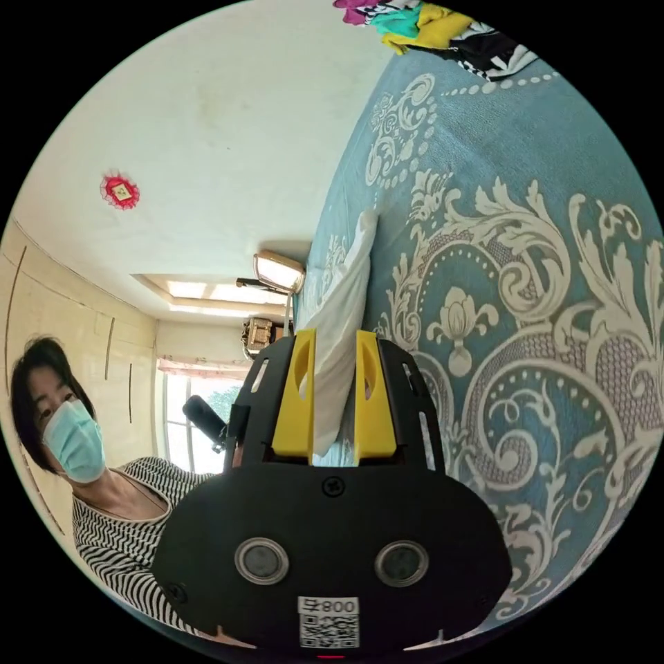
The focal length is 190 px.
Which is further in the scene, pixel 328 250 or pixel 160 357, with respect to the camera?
pixel 160 357

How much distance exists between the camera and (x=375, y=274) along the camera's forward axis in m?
0.280

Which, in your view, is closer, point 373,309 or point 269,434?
point 269,434

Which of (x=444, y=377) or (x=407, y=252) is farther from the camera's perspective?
(x=407, y=252)

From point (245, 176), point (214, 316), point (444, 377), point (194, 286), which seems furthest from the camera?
point (214, 316)

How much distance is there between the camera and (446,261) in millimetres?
144

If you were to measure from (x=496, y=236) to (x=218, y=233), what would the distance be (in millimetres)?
1384

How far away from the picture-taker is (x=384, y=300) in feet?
0.821

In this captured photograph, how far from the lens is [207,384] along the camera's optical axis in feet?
11.626

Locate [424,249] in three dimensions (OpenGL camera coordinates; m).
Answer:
(0.091, 0.089, -0.172)

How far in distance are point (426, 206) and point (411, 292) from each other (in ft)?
0.322

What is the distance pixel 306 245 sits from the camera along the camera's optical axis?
1.190 m

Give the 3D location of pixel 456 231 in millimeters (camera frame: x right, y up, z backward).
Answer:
(102, 88, -129)

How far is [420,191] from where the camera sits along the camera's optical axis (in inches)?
6.83

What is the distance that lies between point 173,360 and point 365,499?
15.065 feet

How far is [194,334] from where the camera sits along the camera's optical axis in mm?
3378

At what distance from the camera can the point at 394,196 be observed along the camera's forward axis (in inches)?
9.14

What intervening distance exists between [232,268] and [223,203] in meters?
0.766

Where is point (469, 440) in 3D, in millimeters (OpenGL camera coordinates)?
(93, -71, -103)

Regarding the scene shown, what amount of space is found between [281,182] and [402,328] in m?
0.888

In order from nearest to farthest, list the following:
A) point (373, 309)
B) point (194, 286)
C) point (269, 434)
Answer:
point (269, 434), point (373, 309), point (194, 286)

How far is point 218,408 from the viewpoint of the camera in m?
3.527

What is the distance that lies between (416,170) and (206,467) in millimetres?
5484
